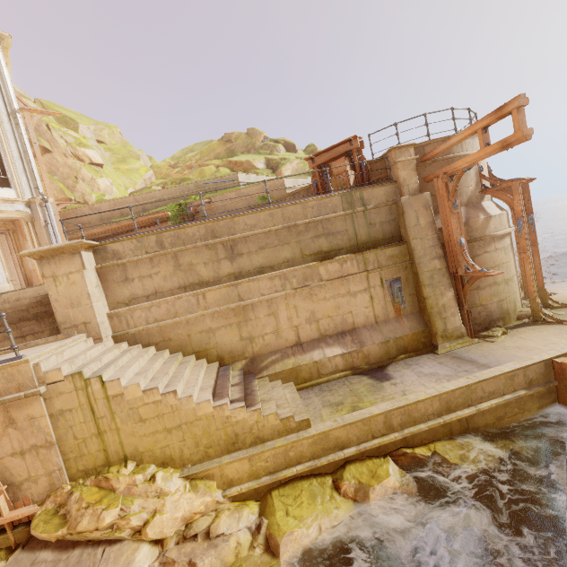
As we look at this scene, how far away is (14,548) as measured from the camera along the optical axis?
5906mm

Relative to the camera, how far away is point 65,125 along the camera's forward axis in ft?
79.9

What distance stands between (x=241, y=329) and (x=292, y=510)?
190 inches

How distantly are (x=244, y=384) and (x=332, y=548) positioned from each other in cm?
405

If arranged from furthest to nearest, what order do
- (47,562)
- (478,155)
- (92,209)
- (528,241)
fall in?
(92,209) → (528,241) → (478,155) → (47,562)

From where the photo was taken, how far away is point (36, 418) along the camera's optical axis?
601 cm

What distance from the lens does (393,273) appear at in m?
9.97

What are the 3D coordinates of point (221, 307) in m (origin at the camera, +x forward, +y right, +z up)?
(9.02, -1.96, -0.74)

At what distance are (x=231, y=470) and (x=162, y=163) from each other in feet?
98.9

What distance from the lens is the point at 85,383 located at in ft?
20.3

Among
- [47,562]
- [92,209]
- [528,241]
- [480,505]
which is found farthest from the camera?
[92,209]

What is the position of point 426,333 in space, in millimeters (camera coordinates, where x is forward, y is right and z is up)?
(9837, 4886, -1696)

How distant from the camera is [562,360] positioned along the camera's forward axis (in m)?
7.61

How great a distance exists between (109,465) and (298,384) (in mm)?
5245

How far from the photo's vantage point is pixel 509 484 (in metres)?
7.04

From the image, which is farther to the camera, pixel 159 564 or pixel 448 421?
pixel 448 421

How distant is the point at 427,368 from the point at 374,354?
5.25 feet

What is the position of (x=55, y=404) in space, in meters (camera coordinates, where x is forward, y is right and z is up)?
(6.11, -4.87, -2.57)

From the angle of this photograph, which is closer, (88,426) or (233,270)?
(88,426)

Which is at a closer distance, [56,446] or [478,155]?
[56,446]

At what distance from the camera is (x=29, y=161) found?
14789 millimetres

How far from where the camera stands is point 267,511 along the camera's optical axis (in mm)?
6334

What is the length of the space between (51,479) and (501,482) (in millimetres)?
10360
